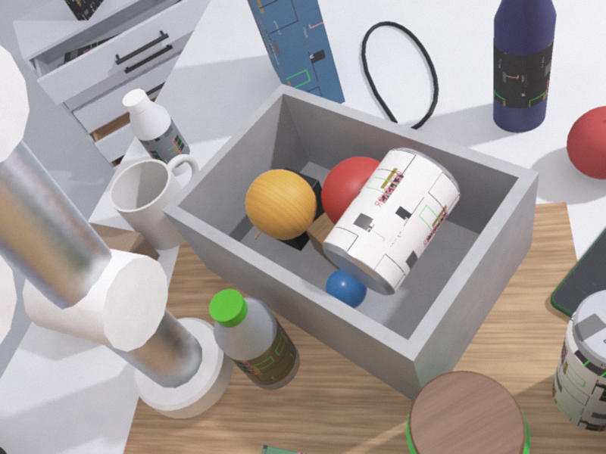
### Work out how far the bottle at (254, 340) is from the can at (392, 220).
A. 0.041 meters
B. 0.080 meters
C. 0.021 meters
D. 0.158 meters
D

### Which object, the bottle at (254, 340) or the mug at (143, 191), has more distance to the camera?
A. the bottle
B. the mug
B

### whether point (123, 87) is farther from the viewer than point (363, 449)
A. Yes
B. No
A

### How far off is the can at (392, 220) from whoever took this picture?
A. 0.172 meters
B. 0.277 meters
C. 0.448 meters
D. 0.106 meters
C

### Which is more close to camera, point (97, 237) or point (467, 66)?
A. point (97, 237)
B. point (467, 66)
A

### Measured from the camera, is point (259, 206) farther than point (452, 391)?
A. Yes
B. No
A

### Find the distance between point (327, 163) and the camera.
A. 0.442 meters
B. 0.690 meters
B

### How much is the distance from point (452, 391) to the mug at (143, 191)?
A. 0.255 meters
B. 0.852 meters
C. 0.466 meters
C

